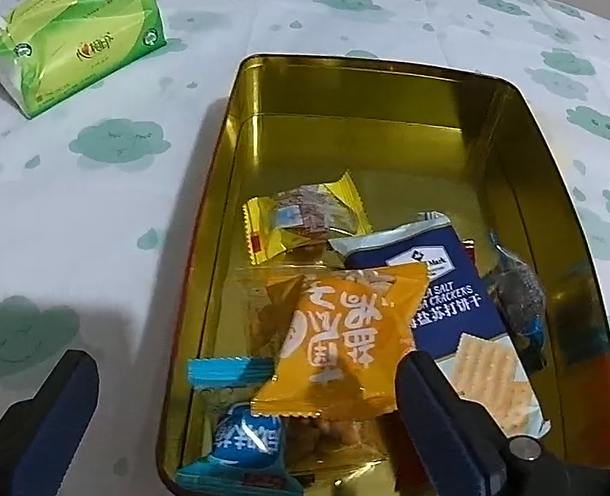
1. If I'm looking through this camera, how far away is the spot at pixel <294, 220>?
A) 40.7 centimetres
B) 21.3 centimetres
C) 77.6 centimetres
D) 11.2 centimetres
B
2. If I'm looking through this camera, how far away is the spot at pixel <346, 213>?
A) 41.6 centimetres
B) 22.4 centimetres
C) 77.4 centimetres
B
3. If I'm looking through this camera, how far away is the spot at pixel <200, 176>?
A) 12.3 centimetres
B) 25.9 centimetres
B
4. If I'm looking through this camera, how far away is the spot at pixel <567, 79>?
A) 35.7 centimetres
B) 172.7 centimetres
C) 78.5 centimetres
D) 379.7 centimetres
A
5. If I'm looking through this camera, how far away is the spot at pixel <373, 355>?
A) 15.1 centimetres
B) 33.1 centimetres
A
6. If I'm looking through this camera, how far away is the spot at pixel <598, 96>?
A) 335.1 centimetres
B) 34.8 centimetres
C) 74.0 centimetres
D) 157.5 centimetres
B
